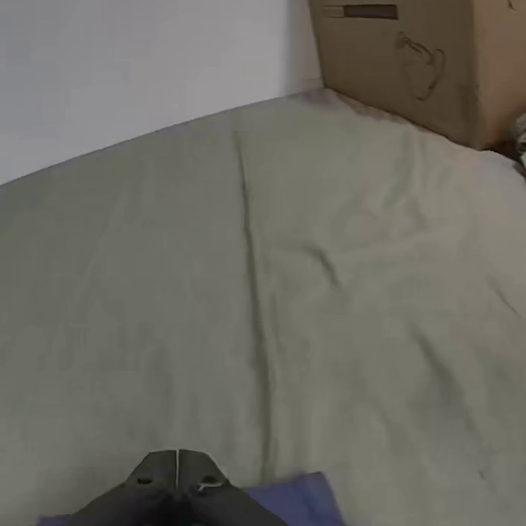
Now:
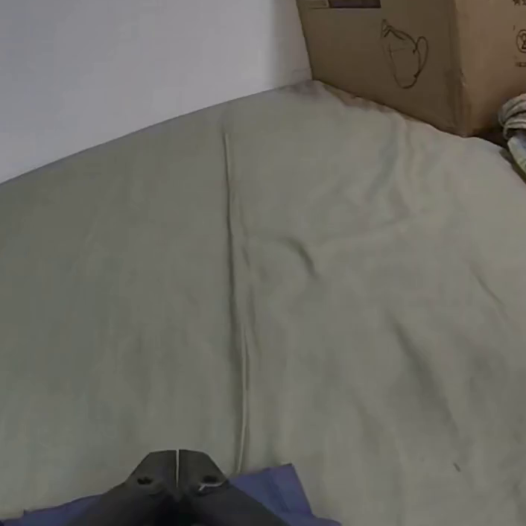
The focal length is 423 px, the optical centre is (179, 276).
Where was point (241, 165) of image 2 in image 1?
[256, 171]
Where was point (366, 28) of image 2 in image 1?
[381, 39]
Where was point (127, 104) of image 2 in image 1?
[138, 107]
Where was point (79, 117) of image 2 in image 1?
[89, 118]
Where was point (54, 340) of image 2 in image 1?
[69, 342]
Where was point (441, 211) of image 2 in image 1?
[458, 224]
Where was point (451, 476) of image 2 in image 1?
[475, 485]
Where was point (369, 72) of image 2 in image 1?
[383, 83]
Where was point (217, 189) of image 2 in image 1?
[233, 195]
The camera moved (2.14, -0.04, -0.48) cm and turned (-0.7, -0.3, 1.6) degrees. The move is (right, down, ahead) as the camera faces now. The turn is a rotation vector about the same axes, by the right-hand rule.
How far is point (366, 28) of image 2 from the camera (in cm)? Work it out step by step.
Match in image 1: (381, 39)
Lens distortion: too large to triangulate
Estimated depth ≈ 68.1 cm
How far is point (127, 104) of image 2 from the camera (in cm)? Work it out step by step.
Match in image 1: (138, 107)
Lens distortion: too large to triangulate
Estimated depth ≈ 101.2 cm
